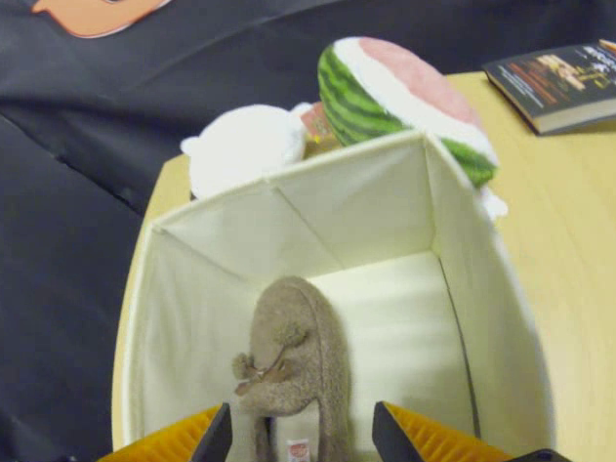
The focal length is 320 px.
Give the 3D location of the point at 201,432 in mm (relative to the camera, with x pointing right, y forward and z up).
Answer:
(-45, 98, -93)

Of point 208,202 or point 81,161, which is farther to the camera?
point 81,161

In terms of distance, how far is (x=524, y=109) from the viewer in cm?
30.1

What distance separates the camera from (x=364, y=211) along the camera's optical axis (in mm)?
206

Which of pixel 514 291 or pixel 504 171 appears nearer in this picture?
pixel 514 291

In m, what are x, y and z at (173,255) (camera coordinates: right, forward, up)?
(-0.091, 0.199, -0.017)

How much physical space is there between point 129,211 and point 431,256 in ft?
2.580

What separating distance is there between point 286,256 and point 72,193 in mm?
696

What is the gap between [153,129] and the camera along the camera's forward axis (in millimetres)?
601

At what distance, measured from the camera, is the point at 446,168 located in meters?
0.144

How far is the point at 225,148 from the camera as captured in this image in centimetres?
32.9

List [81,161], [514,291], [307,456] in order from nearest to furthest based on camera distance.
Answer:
[514,291]
[307,456]
[81,161]

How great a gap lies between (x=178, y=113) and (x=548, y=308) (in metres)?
0.702

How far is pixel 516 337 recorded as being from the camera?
3.78 inches

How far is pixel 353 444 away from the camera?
0.181 metres

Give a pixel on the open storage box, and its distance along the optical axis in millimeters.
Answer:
[486,305], 135 millimeters

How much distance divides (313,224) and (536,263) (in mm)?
201

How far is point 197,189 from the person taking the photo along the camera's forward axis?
0.343 metres
